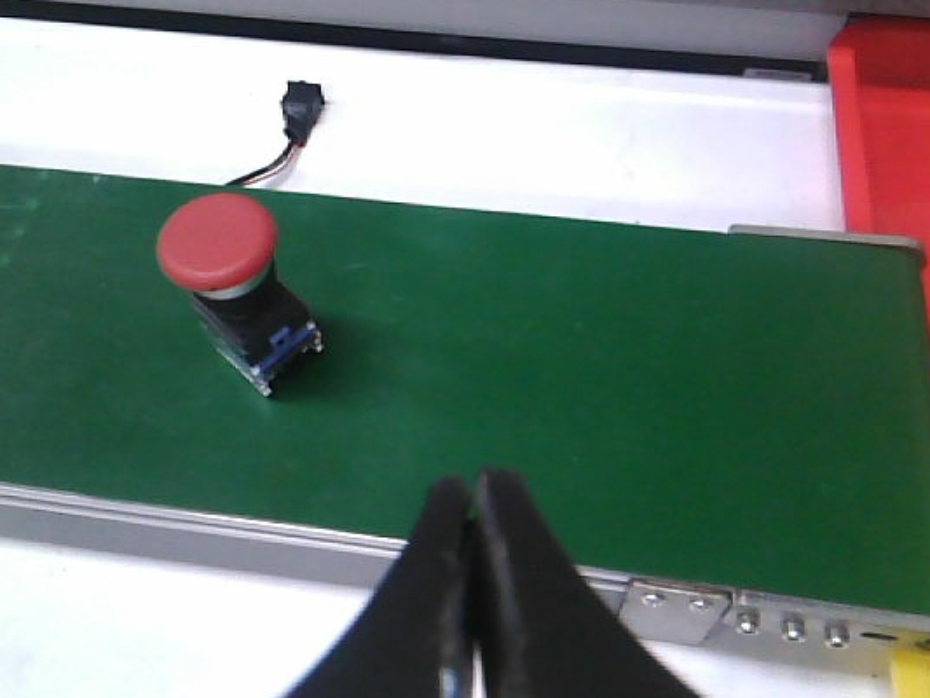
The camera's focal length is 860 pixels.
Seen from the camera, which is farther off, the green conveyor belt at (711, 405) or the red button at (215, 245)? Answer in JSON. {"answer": "green conveyor belt"}
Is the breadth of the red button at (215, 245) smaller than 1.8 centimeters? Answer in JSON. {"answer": false}
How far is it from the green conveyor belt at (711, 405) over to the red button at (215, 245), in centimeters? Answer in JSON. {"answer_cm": 18.5}
